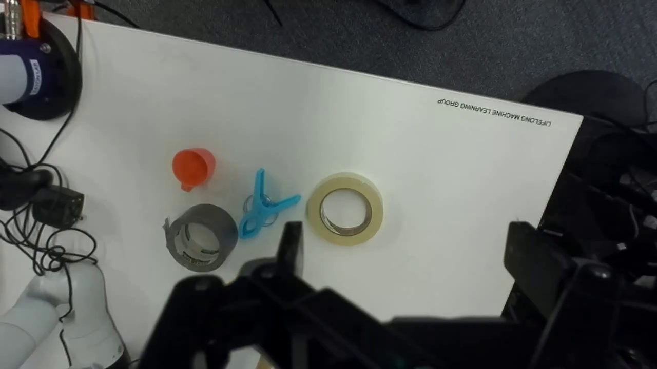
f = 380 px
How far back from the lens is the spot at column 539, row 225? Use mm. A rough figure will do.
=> 591 mm
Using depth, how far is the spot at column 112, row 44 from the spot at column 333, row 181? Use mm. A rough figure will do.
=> 384 mm
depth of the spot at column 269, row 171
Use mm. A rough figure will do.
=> 600 mm
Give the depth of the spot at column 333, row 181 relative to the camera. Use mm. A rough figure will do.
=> 578 mm
